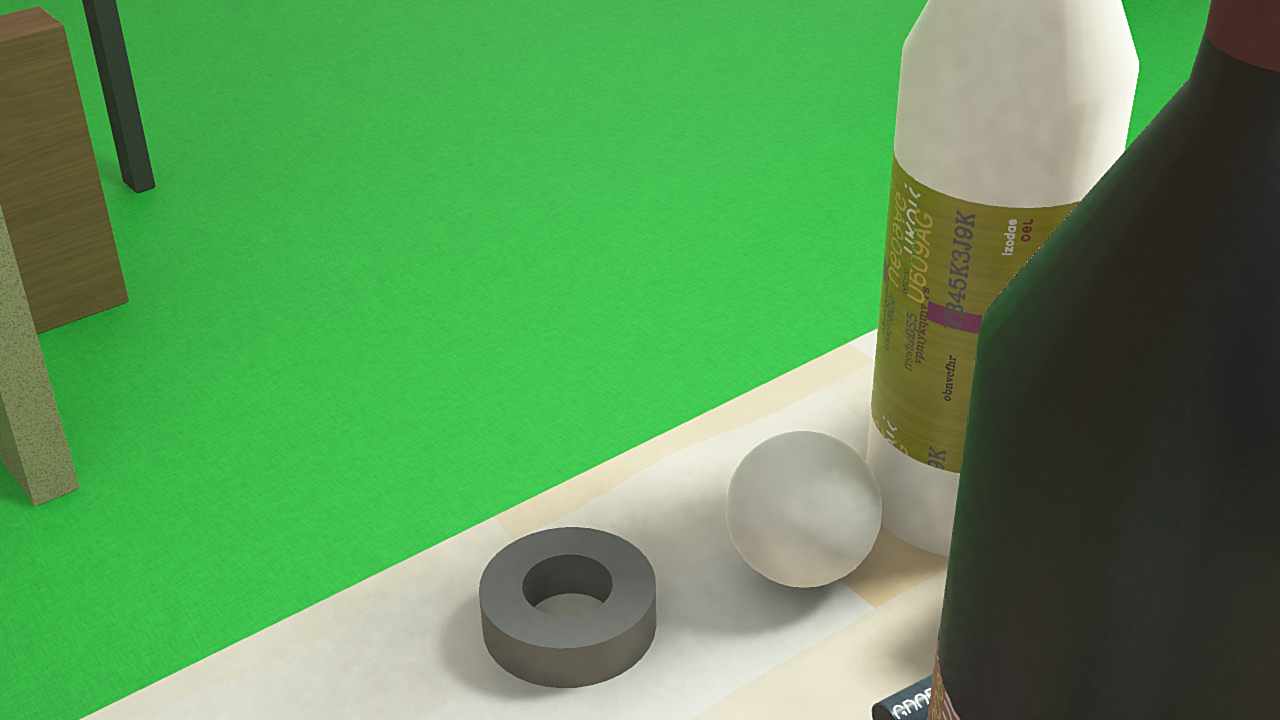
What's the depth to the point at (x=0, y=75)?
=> From the look of it, the point at (x=0, y=75) is 2.05 m from the camera.
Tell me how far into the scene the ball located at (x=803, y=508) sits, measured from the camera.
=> The estimated depth of the ball located at (x=803, y=508) from the camera is 0.54 m.
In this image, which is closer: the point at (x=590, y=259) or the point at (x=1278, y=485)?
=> Between the point at (x=590, y=259) and the point at (x=1278, y=485), the one that comes first in depth is the point at (x=1278, y=485).
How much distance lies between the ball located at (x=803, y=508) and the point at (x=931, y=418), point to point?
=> The estimated distance from the point at (x=931, y=418) to the ball located at (x=803, y=508) is 0.06 m.
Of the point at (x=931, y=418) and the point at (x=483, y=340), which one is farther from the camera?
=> Between the point at (x=931, y=418) and the point at (x=483, y=340), the one that lies farther from the camera is the point at (x=483, y=340).
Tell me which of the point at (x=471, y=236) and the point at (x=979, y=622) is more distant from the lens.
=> Between the point at (x=471, y=236) and the point at (x=979, y=622), the object deeper in the scene is the point at (x=471, y=236).
